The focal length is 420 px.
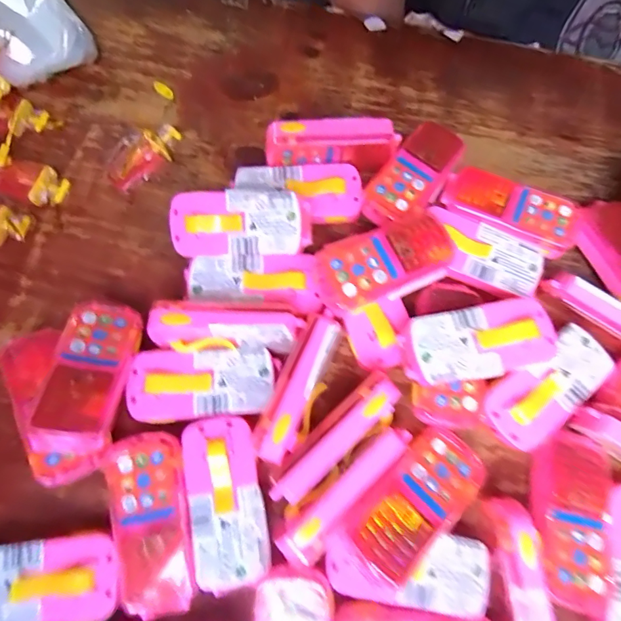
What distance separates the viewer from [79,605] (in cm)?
24.2

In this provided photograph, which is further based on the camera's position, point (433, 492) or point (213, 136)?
point (213, 136)

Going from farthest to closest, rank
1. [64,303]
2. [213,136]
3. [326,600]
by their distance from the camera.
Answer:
[213,136] > [64,303] > [326,600]

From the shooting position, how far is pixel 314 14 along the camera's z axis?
40.1 cm

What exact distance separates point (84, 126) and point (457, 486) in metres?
0.404

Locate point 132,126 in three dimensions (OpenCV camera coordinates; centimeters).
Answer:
(-15.4, -15.9, 35.9)

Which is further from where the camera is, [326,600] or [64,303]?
[64,303]

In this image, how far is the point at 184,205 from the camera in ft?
0.991

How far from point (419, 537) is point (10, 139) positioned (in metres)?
0.415

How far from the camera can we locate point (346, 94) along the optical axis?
372 mm

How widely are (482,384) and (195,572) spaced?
21.7 cm

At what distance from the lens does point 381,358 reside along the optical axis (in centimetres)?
28.9

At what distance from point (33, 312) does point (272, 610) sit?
0.263m

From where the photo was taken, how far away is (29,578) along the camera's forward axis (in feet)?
0.798

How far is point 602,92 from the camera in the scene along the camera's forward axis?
14.82 inches

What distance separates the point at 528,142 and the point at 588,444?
0.253m

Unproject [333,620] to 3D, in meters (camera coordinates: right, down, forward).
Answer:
(0.014, 0.180, 0.241)

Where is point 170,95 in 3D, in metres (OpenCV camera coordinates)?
(-0.123, -0.189, 0.364)

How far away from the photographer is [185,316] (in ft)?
0.863

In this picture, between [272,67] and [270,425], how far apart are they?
326 mm

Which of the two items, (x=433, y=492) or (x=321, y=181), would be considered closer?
(x=433, y=492)

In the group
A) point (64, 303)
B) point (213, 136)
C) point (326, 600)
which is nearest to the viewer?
point (326, 600)

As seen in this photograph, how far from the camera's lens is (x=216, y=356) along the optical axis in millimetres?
286
